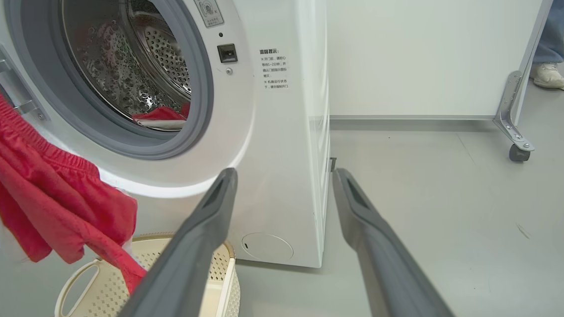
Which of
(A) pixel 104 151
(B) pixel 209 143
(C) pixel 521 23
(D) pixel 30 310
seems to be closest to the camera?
(B) pixel 209 143

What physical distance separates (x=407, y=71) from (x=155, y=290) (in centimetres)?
91.2

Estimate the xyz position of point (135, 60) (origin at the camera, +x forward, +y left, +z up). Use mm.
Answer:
(675, 404, 271)

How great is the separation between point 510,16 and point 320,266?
81.7 cm

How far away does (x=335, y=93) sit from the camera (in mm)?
888

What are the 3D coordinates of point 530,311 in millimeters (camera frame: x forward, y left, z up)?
(417, -454, -278)

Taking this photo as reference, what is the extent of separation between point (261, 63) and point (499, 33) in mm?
782

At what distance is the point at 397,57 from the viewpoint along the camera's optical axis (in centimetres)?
78.3

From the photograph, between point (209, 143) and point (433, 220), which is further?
point (433, 220)

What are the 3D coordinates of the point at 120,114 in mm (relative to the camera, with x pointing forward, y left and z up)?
(493, 329, 91)

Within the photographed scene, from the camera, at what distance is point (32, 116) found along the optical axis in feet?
1.34

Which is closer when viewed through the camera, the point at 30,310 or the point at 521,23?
the point at 30,310

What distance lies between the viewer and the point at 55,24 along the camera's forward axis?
0.38m

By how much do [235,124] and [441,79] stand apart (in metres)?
0.75

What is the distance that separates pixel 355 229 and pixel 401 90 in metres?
0.88

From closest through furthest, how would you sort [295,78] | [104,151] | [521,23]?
[295,78] < [104,151] < [521,23]

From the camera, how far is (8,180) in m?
0.20

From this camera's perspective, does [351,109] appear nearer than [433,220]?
No

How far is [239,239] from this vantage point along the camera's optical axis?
499 mm

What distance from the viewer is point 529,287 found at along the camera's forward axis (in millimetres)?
453

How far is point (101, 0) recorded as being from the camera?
1.719 feet

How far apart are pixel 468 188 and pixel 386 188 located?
0.22 meters

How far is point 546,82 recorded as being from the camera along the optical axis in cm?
111.1
